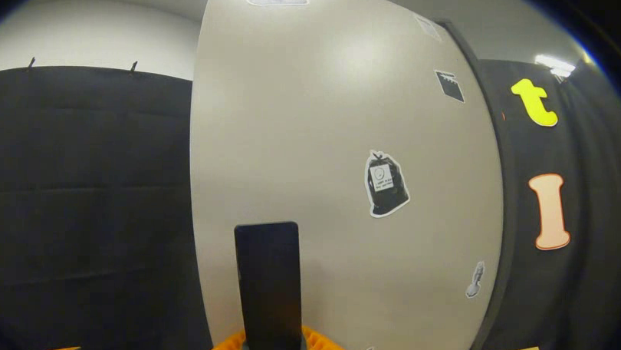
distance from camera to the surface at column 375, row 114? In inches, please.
approx. 7.0in
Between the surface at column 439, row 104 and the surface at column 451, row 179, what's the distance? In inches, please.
approx. 3.0in
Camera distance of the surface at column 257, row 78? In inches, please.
approx. 6.6in
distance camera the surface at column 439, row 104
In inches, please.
approx. 7.4in
